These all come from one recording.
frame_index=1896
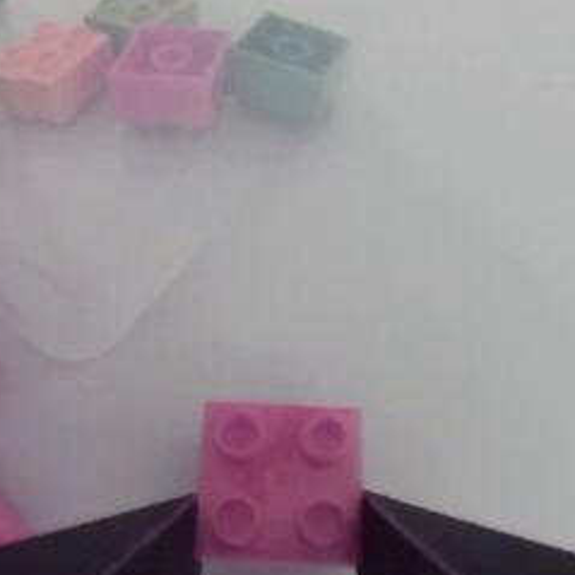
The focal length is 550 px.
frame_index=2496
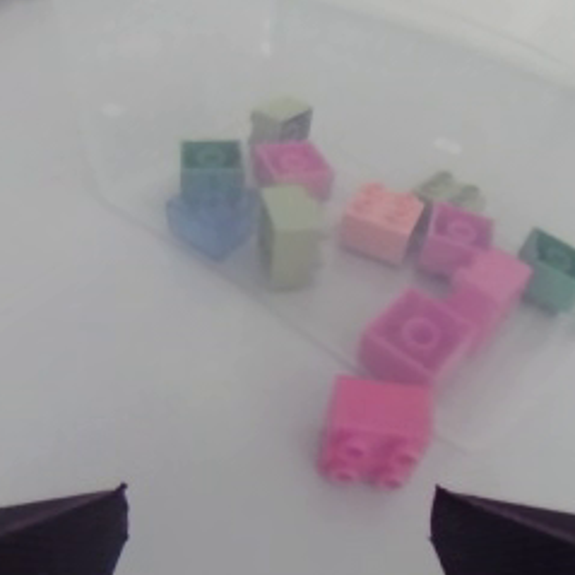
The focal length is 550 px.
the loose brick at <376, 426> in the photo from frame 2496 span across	3.3 cm
